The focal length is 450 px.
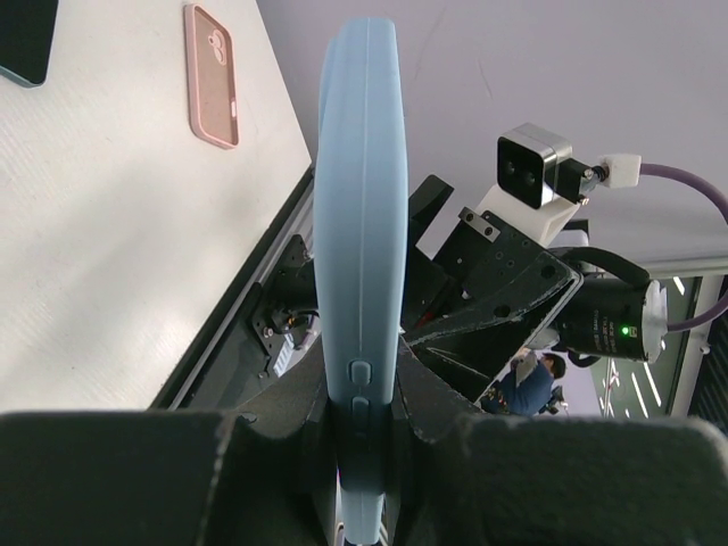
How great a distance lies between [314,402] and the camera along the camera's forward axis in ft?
0.270

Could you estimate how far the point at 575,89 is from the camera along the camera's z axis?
685mm

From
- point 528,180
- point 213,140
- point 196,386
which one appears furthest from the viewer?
point 213,140

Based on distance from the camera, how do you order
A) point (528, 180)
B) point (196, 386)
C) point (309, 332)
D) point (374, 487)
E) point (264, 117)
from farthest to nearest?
point (309, 332), point (264, 117), point (196, 386), point (528, 180), point (374, 487)

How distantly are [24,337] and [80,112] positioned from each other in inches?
7.17

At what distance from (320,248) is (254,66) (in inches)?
25.61

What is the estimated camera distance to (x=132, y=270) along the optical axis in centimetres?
39.4

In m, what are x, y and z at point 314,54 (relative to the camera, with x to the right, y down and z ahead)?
(-0.085, -0.365, 0.715)

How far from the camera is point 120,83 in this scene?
39.6cm

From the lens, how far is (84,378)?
1.119 ft

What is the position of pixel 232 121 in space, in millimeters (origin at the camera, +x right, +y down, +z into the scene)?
(-168, -199, 555)

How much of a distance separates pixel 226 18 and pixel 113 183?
1.040ft

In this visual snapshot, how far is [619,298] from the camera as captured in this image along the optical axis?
11.68 inches

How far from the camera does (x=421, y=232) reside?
325 millimetres

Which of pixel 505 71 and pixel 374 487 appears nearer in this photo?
pixel 374 487

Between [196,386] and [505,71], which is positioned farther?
[505,71]

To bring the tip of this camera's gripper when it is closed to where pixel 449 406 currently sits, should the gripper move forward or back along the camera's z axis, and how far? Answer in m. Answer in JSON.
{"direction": "back", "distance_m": 0.070}

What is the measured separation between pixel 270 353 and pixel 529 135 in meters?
0.429

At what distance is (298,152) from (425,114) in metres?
0.226

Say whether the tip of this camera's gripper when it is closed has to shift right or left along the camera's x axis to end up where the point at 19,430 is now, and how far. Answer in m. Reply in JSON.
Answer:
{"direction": "left", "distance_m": 0.025}

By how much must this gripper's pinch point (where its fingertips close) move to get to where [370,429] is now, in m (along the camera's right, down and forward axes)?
(0.002, 0.012, -0.061)

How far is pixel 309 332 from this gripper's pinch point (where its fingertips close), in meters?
0.573

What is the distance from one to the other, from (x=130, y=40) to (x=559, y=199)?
1.329ft

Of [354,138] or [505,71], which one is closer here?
[354,138]

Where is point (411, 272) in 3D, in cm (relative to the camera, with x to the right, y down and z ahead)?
(3.2, -0.6, 32.6)

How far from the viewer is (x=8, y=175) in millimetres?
300

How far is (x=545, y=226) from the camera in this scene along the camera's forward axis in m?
0.284
